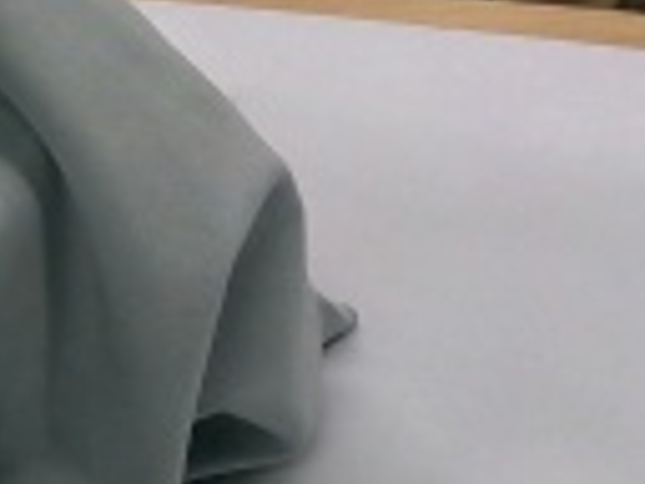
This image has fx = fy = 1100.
From the lens, the spot at [587, 284] is about 0.32 m away.
Taking depth into account, the spot at [284, 37] and the spot at [138, 451] are 0.32 m apart.
Looking through the camera, the spot at [456, 224] is about 0.35 m away.
The distance of the spot at [587, 284] from the spot at [380, 143] is about 0.11 m.
Of the two, the spot at [138, 451] and the spot at [380, 143], the farther is the spot at [380, 143].
Looking at the spot at [284, 37] and the spot at [98, 294], the one further back is the spot at [284, 37].
The spot at [47, 148] is at a depth of 0.20 m.
Straight-line distance, the spot at [47, 148] to the spot at [456, 224]: 0.18 m.
